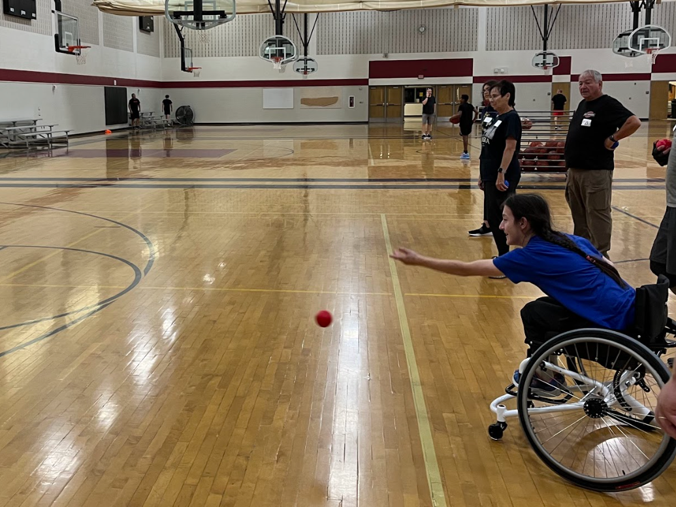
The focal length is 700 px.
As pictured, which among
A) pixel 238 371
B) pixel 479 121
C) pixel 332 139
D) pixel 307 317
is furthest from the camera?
pixel 479 121

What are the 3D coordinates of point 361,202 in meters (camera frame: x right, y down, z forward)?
(0.37, -0.80, 11.07)

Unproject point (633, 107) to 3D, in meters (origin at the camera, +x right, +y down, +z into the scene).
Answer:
(15.09, -7.46, 36.07)

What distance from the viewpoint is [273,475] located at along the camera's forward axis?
313 centimetres

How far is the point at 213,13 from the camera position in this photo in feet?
61.1

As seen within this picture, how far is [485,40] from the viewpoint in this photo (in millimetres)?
35833

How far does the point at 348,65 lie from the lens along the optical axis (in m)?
37.1

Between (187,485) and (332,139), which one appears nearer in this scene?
(187,485)

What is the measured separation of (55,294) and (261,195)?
6150 mm

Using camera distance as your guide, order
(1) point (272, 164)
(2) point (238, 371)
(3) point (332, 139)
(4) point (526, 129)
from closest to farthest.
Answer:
(2) point (238, 371), (4) point (526, 129), (1) point (272, 164), (3) point (332, 139)

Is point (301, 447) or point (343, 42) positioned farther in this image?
point (343, 42)

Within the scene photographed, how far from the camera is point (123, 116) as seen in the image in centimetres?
3264

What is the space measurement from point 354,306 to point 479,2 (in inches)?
969

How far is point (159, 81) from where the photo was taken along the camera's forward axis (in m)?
37.7

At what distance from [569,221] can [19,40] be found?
818 inches

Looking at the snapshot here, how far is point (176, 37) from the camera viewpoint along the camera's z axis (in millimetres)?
37752

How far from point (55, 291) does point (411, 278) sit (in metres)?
3.23

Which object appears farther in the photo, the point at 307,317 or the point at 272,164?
the point at 272,164

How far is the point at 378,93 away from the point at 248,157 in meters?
19.8

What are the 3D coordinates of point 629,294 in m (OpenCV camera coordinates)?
(1.32, 0.18, 3.19)

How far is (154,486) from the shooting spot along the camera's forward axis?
304 centimetres

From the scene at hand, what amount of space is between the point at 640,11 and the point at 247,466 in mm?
36392

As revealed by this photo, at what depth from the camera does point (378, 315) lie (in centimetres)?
552
